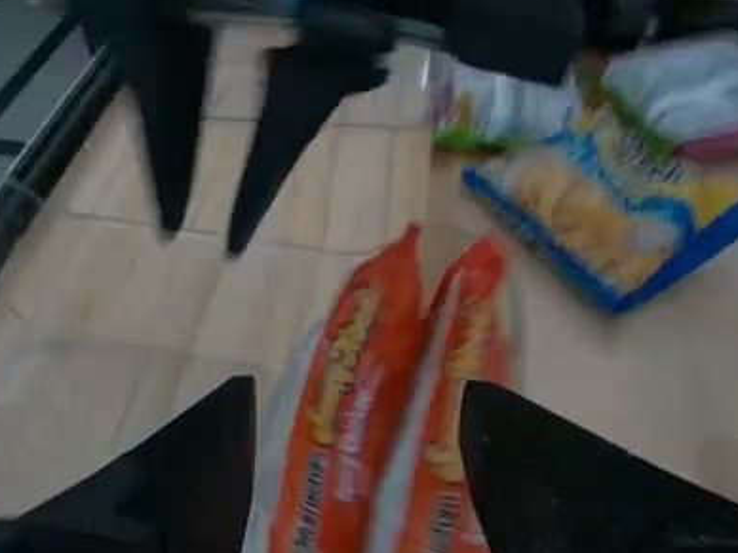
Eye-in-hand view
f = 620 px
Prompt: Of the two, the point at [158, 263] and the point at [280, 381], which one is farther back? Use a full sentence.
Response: When the point at [158, 263] and the point at [280, 381] are compared by camera distance, the farther is the point at [158, 263].

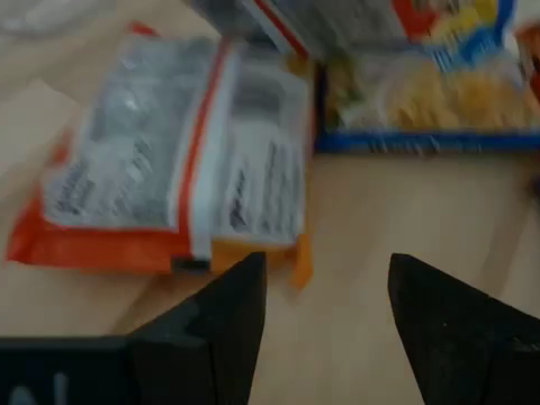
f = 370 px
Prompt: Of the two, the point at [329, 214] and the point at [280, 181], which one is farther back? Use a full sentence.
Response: When the point at [329, 214] and the point at [280, 181] are compared by camera distance, the farther is the point at [329, 214].

